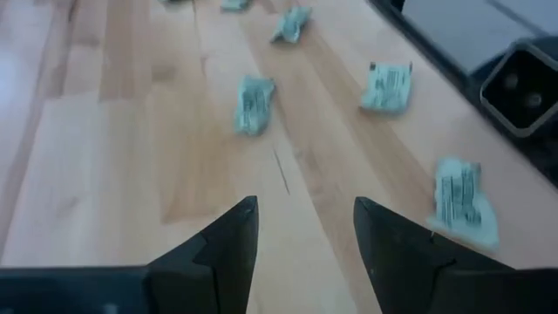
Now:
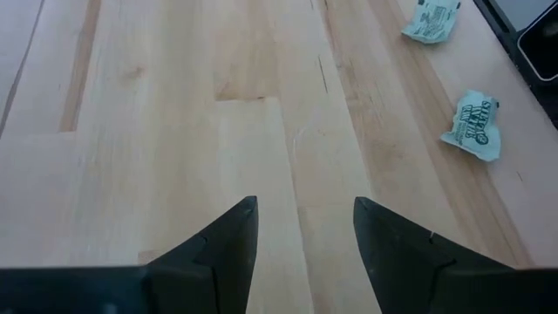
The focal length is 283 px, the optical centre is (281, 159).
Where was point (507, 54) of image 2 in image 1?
[476, 110]
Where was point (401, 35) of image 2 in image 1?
[359, 108]
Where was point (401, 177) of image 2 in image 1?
hidden
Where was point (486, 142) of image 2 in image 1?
[479, 221]
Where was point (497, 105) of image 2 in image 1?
[478, 169]
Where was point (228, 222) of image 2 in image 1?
on the gripper
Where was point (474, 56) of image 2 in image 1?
[440, 116]
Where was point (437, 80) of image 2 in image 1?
[407, 151]
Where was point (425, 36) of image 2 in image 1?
[383, 106]
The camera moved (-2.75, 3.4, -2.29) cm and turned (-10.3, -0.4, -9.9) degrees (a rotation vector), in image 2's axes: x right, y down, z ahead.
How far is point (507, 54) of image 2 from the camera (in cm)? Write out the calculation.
Match in image 1: (476, 110)
Lens distortion: small
Without the rotation = (476, 110) rotated by (10.3, 0.4, 9.9) degrees = (497, 92)
Shift in y = 92 - 54 = 38 px
Pixels from centre = 92 - 159 = -67 px
Depth = (focal length · move down - pixels from centre · move ahead) / shift = (283 · 3.4 - (-67) · (-2.29)) / 38 = (962.2 - 153.43) / 38 = 808.77 / 38 = 21.3 cm
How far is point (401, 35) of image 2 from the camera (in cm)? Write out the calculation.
Match in image 1: (359, 108)
Lens distortion: small
Without the rotation = (359, 108) rotated by (10.3, 0.4, 9.9) degrees = (377, 69)
Shift in y = 69 - 35 = 34 px
Pixels from centre = 69 - 159 = -90 px
Depth = (focal length · move down - pixels from centre · move ahead) / shift = (283 · 3.4 - (-90) · (-2.29)) / 34 = (962.2 - 206.1) / 34 = 756.1 / 34 = 22.2 cm
